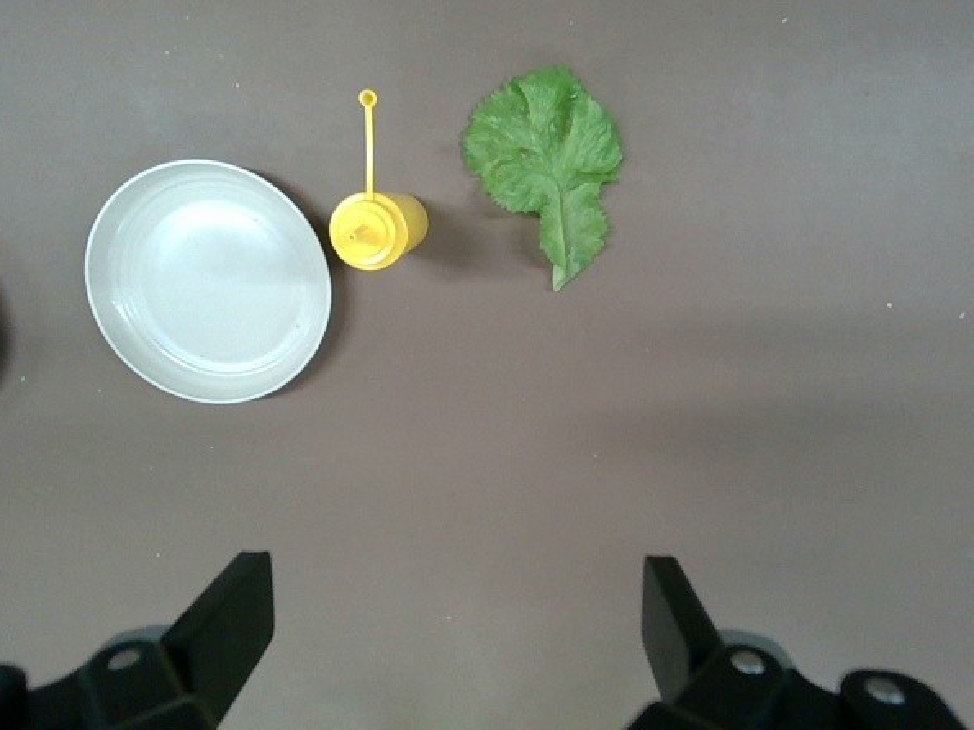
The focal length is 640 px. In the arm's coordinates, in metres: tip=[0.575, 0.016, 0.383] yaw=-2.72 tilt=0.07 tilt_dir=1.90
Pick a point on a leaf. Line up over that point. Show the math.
Leaf: at (545, 153)
Going straight down, the gripper lands at: (490, 325)
Offset right in the picture ≈ 0.046 m
Offset up in the picture ≈ 0.141 m
Picture right, in the arm's axes = (cos(yaw), sin(yaw)) = (cos(-2.72), sin(-2.72)) = (-0.912, -0.409)
Picture up, in the arm's axes = (-sin(yaw), cos(yaw)) = (0.409, -0.912)
Move = offset right × picture right + offset up × picture up = 0.046 × (-0.912, -0.409) + 0.141 × (0.409, -0.912) = (0.016, -0.147) m
New position = tip + move = (0.575, 0.016) + (0.016, -0.147) = (0.591, -0.131) m
Distance to move = √(0.016² + (-0.147)²) = 0.148 m
Lined up to begin with (within 0.02 m)? 0.148 ≥ 0.02, so no
